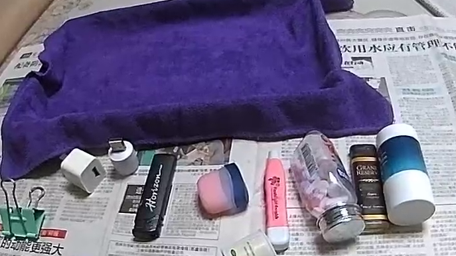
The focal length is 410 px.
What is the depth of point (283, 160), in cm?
34.4
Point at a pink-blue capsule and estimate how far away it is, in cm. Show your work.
Pixel: (222, 190)
Endpoints: (197, 200), (245, 184)
Apparent size = sqrt((245 - 197)**2 + (200 - 184)**2) = 51 px
True size ~ 3.9 cm
Depth = focal length * true size / apparent size = 410 * 3.9 / 51 = 31.4 cm
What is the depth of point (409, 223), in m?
0.29
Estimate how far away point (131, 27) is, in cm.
49.0
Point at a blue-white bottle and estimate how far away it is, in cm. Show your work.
Pixel: (404, 174)
Endpoints: (381, 179), (427, 171)
Apparent size = sqrt((427 - 381)**2 + (179 - 171)**2) = 47 px
True size ~ 3.5 cm
Depth = focal length * true size / apparent size = 410 * 3.5 / 47 = 30.5 cm
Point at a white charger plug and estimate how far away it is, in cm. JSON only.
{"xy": [82, 170], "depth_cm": 32.0}
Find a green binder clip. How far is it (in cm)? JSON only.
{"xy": [22, 219], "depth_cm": 31.1}
